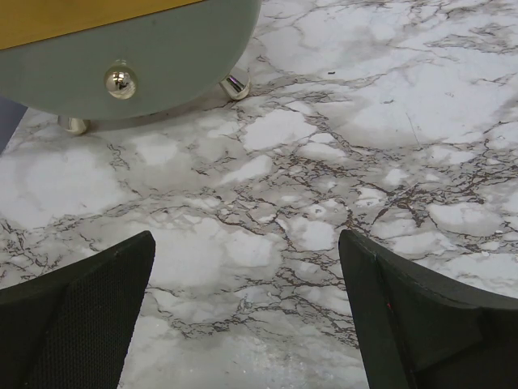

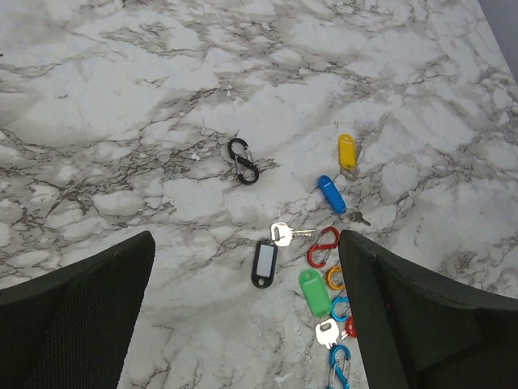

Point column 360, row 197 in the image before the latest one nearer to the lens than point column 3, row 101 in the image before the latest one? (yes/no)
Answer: Yes
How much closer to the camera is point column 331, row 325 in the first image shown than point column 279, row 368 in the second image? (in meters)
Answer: 0.114
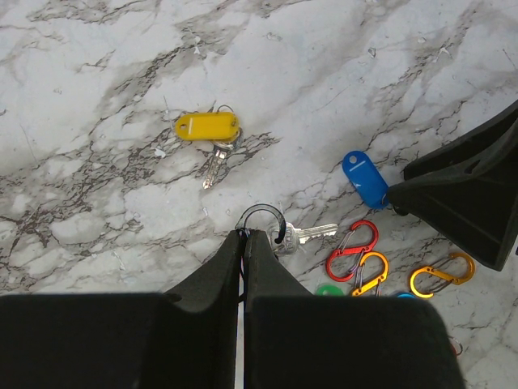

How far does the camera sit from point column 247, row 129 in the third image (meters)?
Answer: 0.245
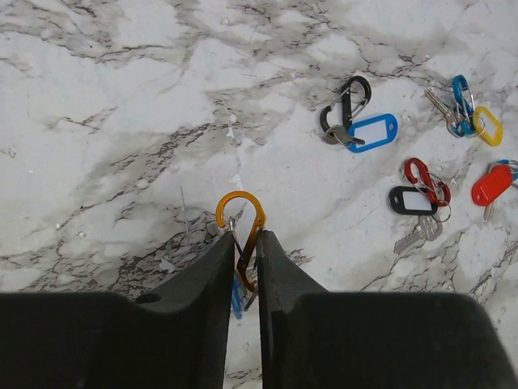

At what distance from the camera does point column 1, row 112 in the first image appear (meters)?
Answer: 0.343
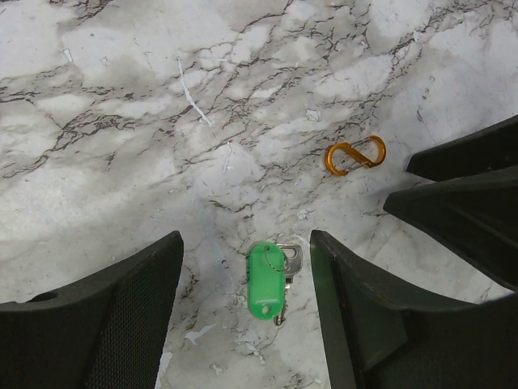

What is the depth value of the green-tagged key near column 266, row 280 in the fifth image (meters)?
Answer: 0.196
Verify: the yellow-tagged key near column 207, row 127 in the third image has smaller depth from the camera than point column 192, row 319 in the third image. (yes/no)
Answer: No
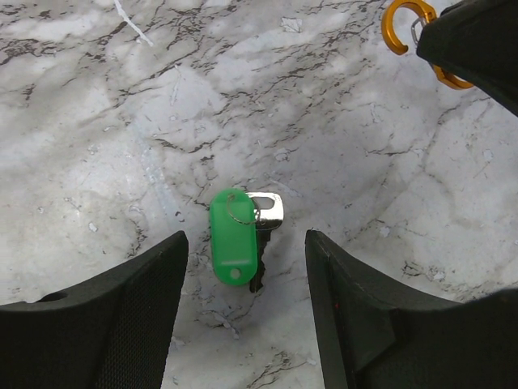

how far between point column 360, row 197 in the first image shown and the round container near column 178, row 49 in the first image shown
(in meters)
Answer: 0.161
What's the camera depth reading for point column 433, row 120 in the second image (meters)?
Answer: 0.471
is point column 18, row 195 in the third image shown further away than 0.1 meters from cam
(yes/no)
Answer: Yes
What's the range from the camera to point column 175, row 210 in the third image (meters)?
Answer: 0.240
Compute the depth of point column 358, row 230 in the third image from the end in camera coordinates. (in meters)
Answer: 0.226
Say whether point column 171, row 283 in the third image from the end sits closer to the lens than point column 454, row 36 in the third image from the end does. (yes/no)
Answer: Yes
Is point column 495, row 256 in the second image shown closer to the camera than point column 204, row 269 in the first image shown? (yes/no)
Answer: No
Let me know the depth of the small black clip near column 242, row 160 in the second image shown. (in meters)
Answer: 0.326
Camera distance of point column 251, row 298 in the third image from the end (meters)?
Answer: 0.191
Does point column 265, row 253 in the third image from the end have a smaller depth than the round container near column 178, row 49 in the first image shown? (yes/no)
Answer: Yes
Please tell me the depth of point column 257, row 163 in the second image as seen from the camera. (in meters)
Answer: 0.338
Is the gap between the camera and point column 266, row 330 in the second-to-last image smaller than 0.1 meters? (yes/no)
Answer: No
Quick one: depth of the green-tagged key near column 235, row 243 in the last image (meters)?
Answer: 0.157
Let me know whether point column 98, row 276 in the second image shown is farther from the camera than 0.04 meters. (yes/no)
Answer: Yes
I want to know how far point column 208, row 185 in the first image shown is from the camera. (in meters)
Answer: 0.239
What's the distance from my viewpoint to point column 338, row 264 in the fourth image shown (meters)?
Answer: 0.218
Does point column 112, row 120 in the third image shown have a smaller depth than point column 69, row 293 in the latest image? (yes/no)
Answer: No
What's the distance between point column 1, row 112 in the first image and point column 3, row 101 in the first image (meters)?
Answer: 0.013
